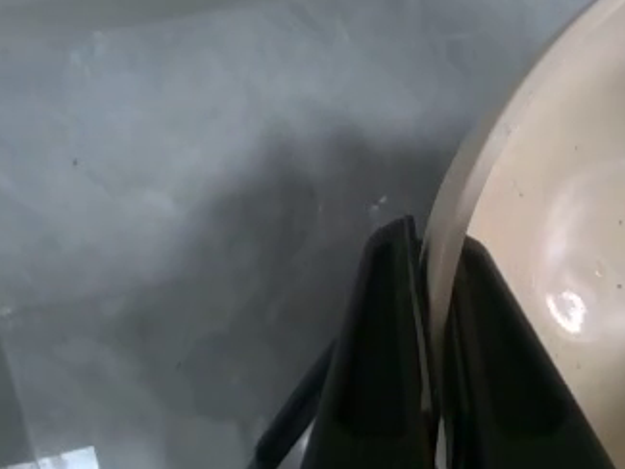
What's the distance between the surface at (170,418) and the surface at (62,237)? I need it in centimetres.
My estimate is 21.5 centimetres.
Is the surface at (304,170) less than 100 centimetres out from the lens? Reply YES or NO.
YES.
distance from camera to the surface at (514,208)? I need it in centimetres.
Looks like 14.7 centimetres.
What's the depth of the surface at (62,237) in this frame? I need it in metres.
Around 0.616 metres.
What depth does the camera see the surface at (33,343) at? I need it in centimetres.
I'd say 64.1 centimetres.
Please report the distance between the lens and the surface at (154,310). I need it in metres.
I'd estimate 0.637 metres.
